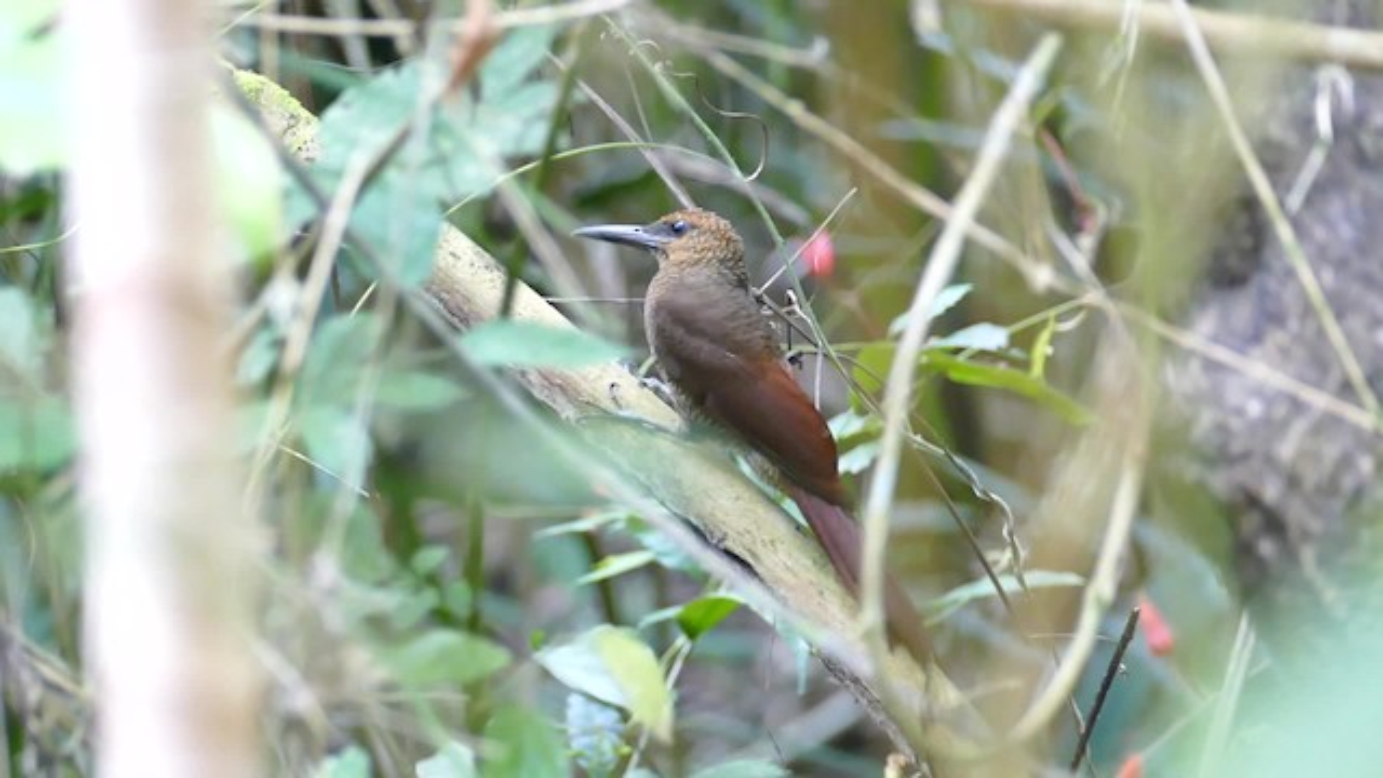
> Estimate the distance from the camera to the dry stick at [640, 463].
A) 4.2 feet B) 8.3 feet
A
